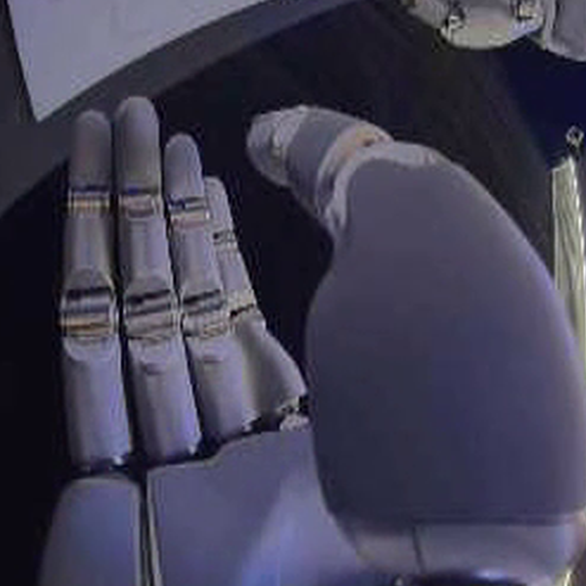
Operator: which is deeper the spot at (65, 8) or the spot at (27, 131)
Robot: the spot at (27, 131)
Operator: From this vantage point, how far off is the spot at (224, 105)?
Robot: approximately 34.3 centimeters
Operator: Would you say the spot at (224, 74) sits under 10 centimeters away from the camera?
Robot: no
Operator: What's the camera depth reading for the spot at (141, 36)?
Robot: approximately 18.2 centimeters
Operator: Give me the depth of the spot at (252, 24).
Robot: approximately 32.7 centimeters
